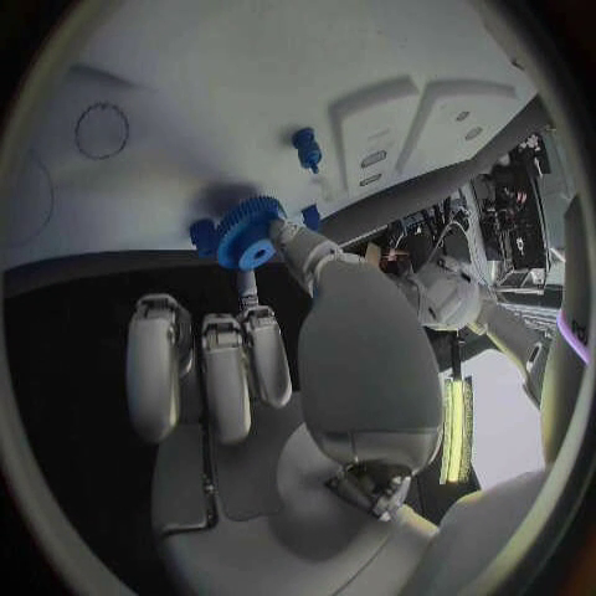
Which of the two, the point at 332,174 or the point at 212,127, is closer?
the point at 212,127

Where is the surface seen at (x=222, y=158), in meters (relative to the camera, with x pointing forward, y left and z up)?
(0.078, 0.040, 0.064)

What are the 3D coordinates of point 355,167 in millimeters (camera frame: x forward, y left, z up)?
(122, -54, 91)

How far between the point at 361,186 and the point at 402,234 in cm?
120.4

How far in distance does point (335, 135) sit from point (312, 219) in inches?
3.90

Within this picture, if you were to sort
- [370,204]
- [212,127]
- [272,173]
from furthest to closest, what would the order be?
[370,204] > [272,173] > [212,127]

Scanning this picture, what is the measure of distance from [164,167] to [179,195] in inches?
0.99

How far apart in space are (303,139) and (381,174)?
4.56 inches

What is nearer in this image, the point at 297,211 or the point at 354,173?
the point at 354,173

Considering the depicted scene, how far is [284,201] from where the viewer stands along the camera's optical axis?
0.16m

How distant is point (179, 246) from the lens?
0.455 feet

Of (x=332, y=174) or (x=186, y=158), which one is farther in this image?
(x=332, y=174)

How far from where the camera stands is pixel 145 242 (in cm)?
10.3

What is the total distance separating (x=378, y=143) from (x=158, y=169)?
0.14 meters

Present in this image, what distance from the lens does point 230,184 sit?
0.334 ft

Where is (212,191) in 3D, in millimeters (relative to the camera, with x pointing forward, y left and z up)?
(99, 55, 59)

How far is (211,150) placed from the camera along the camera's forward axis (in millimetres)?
70

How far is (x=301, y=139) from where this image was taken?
0.08 m

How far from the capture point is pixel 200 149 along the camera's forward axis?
0.214ft

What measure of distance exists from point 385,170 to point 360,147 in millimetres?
70

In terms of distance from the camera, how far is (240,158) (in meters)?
0.08

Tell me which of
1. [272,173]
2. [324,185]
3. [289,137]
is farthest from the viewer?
[324,185]

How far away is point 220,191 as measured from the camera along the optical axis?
10.4cm
